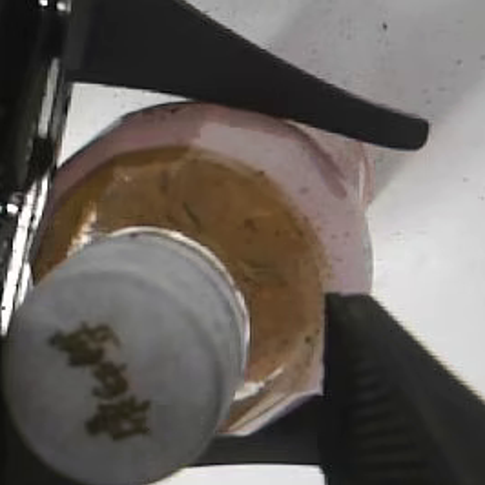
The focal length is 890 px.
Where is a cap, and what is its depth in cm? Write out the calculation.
Location: (123, 356)
Edge pixels: (26, 297), (224, 416)
Size in pixels = √((224 - 26)² + (416 - 297)²) = 231 px
Physical size ≈ 2.9 cm
Distance = focal length · physical size / size in pixels = 890 · 2.9 / 231 = 11.2 cm
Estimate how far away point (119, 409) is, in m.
0.11
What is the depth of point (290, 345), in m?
0.15
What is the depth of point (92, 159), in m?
0.16
